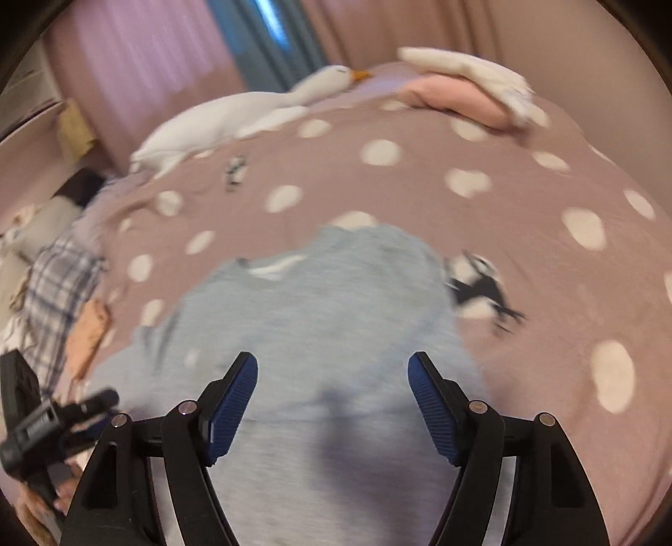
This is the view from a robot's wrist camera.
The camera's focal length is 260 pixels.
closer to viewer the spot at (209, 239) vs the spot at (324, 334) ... spot at (324, 334)
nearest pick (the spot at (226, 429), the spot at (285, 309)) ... spot at (226, 429)
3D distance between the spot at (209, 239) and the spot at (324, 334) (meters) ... 0.364
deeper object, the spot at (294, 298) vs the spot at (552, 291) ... spot at (294, 298)
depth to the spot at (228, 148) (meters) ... 0.552
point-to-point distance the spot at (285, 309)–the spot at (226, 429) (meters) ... 0.224
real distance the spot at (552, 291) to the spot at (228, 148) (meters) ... 0.708
